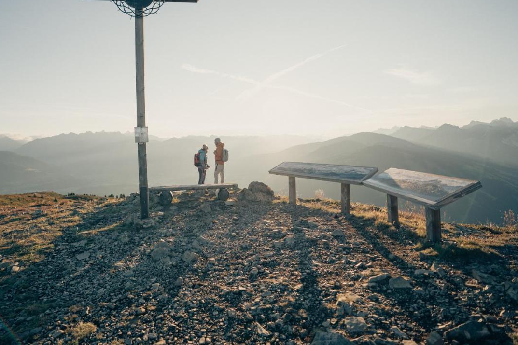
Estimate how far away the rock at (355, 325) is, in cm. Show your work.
Endpoints: (344, 324), (367, 324)
Actual span ≈ 31.6 cm
Span in pixels = 367 − 344 = 23 px
Focal length ≈ 280 px
Distance = focal length × actual span / span in pixels = 280 × 31.6 / 23 = 384.7 cm
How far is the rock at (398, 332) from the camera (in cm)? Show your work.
Endpoints: (390, 327), (408, 338)
Actual span ≈ 27.6 cm
Span in pixels = √((408 − 390)² + (338 − 327)²) = 21 px
Distance = focal length × actual span / span in pixels = 280 × 27.6 / 21 = 368.0 cm
